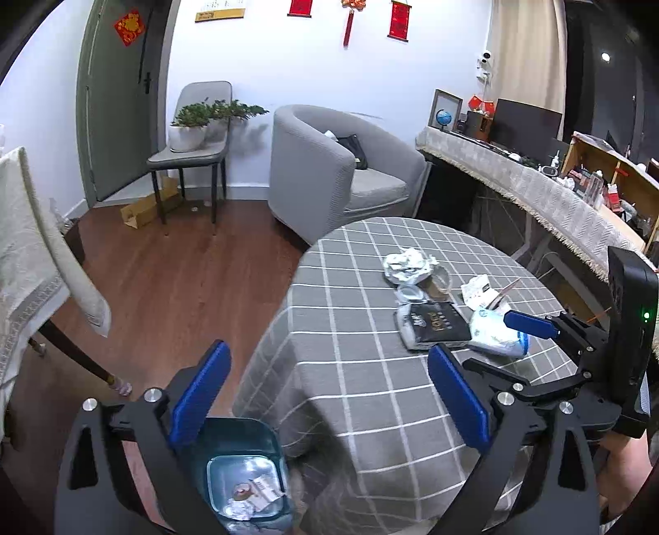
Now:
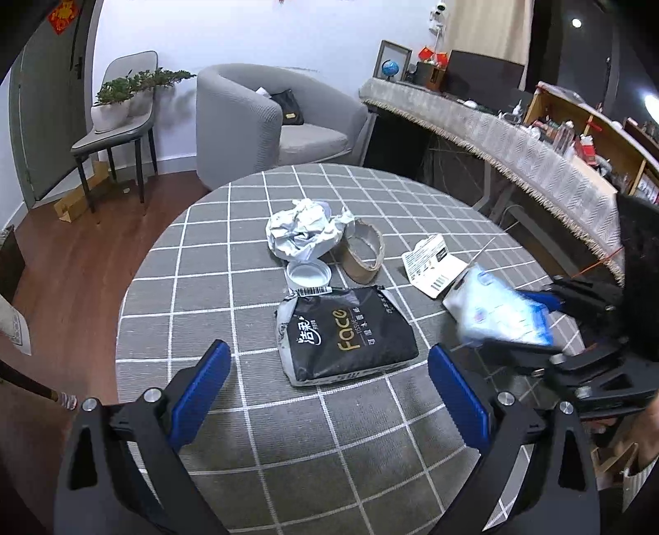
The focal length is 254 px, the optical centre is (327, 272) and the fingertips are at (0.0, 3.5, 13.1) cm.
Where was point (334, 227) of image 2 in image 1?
[428, 266]
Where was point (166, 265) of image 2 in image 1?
[317, 278]
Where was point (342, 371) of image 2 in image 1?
[436, 340]
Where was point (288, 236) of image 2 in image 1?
[401, 269]
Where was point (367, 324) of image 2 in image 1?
[447, 319]
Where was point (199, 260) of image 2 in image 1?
[339, 278]
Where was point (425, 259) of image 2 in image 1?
[475, 289]
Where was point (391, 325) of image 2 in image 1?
[459, 322]
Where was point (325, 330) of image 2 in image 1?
[427, 320]
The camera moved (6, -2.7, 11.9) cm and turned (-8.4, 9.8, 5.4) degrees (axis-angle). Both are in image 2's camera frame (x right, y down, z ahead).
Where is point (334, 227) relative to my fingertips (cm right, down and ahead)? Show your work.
In image 1: (428, 266)
Lens distortion: too large to triangulate
Depth by eye ≈ 16.5 cm
Right of the camera = (x - centre x) · depth / focal length = (334 - 327) · 16.5 / 254 = 0.5 cm
Down from the camera = (y - centre y) · depth / focal length = (227 - 272) · 16.5 / 254 = -2.9 cm
From the fingertips = (right, down, depth) - fingertips = (0.5, -2.9, 16.5) - (0.0, 3.5, 13.1) = (0.5, -6.4, 3.4) cm
Is that point where the fingertips would close? no
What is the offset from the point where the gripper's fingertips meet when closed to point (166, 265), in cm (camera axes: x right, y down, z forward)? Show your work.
In image 1: (317, 278)
Lens distortion: too large to triangulate
Depth by eye ≈ 16.5 cm
Right of the camera ≈ -12.3 cm
Down from the camera ≈ -0.6 cm
From the fingertips = (right, down, depth) - fingertips = (-12.3, -0.6, 16.5) - (0.0, 3.5, 13.1) = (-12.3, -4.1, 3.4) cm
Is that point where the fingertips would close? no
